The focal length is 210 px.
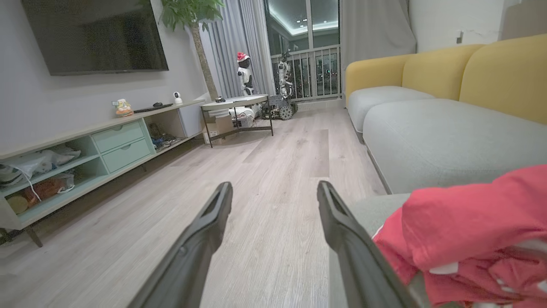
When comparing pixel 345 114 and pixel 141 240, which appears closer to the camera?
pixel 141 240

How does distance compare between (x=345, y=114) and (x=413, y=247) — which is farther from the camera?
(x=345, y=114)

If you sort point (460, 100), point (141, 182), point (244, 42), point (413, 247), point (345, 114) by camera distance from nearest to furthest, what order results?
point (413, 247) → point (460, 100) → point (141, 182) → point (345, 114) → point (244, 42)

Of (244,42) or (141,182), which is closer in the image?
(141,182)

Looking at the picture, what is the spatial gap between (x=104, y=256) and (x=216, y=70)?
3.05 m

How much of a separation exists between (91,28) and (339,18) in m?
3.11

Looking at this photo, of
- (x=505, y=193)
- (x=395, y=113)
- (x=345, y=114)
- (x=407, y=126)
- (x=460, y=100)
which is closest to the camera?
(x=505, y=193)

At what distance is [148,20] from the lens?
2.18m

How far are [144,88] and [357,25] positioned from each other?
2.96 meters

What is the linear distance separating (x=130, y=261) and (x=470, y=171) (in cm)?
128.1

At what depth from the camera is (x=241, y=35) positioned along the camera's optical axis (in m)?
3.47

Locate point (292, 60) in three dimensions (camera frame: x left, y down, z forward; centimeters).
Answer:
(-34.1, -161.2, 370.9)

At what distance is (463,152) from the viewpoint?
2.099 feet

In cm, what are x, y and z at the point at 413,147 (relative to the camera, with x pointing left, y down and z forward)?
(-50.9, -2.1, 77.7)

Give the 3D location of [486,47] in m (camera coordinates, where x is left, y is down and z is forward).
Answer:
(-1.258, -0.628, 1.207)

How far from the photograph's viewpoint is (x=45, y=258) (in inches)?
40.29

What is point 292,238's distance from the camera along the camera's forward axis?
2.961 ft

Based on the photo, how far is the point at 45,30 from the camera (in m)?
1.35

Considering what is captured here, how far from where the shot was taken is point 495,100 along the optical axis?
3.521 feet

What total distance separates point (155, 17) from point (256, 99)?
1.49m

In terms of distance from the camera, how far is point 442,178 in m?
0.59

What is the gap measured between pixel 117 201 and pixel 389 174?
67.94 inches

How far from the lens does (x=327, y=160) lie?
1.61m
